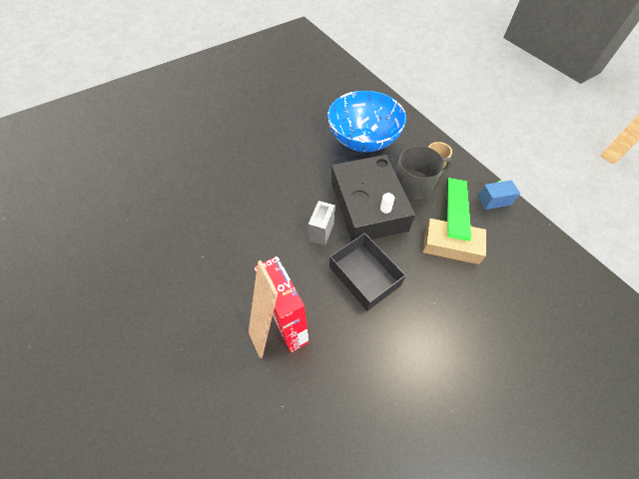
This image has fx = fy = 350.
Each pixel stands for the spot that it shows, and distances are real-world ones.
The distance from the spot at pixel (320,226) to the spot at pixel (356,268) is 116 millimetres.
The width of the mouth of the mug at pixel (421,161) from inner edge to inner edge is 94 millimetres.
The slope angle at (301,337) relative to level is 90°.
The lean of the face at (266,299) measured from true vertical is 14°.
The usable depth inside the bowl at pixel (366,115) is 75 millimetres.
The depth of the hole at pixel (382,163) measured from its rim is 9 millimetres.
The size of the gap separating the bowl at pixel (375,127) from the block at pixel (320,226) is 178 millimetres.
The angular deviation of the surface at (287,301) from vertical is 90°.
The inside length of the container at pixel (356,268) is 115 millimetres.
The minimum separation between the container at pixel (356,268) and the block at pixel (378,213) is 7 millimetres.
